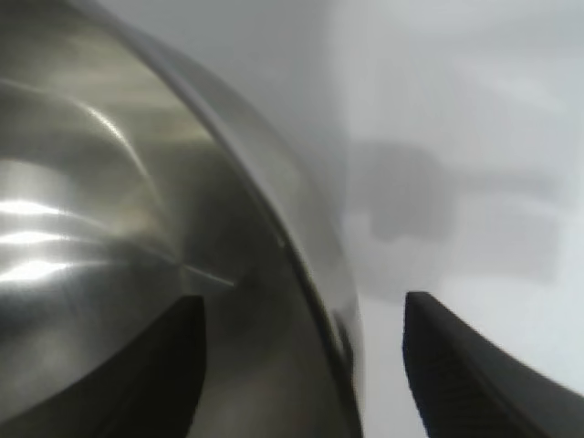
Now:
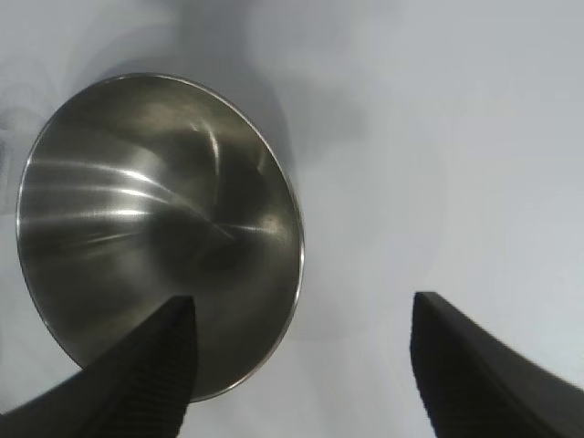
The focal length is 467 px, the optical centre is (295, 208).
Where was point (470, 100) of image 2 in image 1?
out of view
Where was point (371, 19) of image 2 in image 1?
out of view
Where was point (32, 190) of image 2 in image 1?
out of view
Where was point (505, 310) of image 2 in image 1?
out of view
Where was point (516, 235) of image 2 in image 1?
out of view
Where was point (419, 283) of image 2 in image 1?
out of view
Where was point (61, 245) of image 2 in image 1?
out of view
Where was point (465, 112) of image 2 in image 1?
out of view
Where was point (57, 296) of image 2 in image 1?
out of view
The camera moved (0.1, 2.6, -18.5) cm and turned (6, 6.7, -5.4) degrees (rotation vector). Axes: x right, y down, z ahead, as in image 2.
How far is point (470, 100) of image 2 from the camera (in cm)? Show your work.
Match in image 1: out of view, so can't triangulate
Depth ≈ 33.6 cm
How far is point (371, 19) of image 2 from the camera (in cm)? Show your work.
Match in image 1: out of view, so can't triangulate
Depth ≈ 35.2 cm
